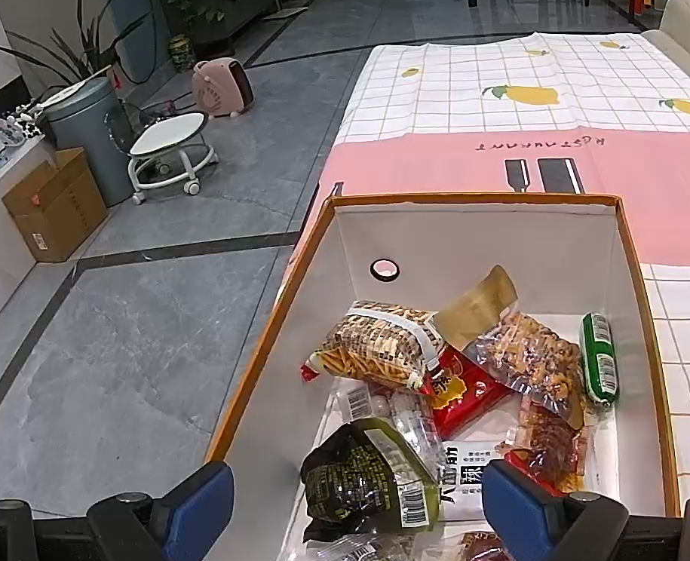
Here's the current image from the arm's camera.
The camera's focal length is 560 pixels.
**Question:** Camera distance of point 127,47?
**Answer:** Around 2523 mm.

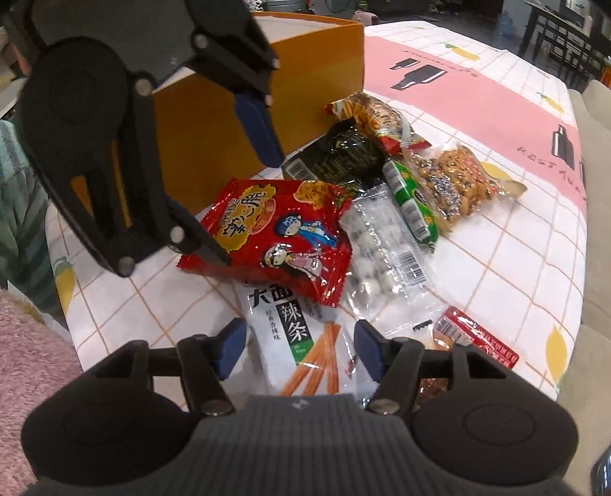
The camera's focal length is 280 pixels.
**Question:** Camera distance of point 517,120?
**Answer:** Around 300 mm.

